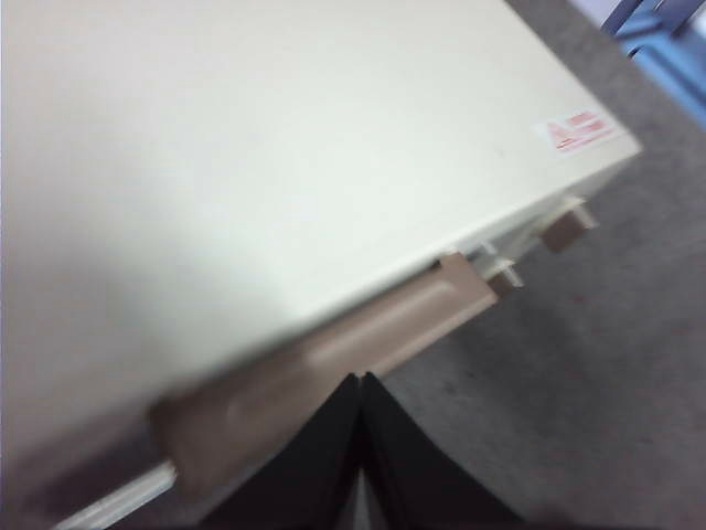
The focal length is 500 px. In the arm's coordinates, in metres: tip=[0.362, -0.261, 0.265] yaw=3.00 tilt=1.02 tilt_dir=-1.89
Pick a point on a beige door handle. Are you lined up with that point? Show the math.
Beige door handle: pixel (331, 359)
Spot straight below the gripper: (342, 420)
Gap right in the image ≈ -0.001 m
Gap up in the image ≈ 0.026 m
Image right, in the arm's axes = (cos(yaw), sin(yaw)) = (cos(3.00), sin(3.00)) = (-0.990, 0.141)
Image up, in the arm's axes = (-sin(yaw), cos(yaw)) = (-0.141, -0.990)
Move = gap right × image right + gap up × image up = -0.001 × (-0.990, 0.141) + 0.026 × (-0.141, -0.990) = (-0.003, -0.026) m
Goal = tip + move = (0.362, -0.261) + (-0.003, -0.026) = (0.359, -0.287) m
Length of the move = √((-0.003)² + (-0.026)²) = 0.026 m
Lined up (within 0.02 m)? 0.026 ≥ 0.02, so no
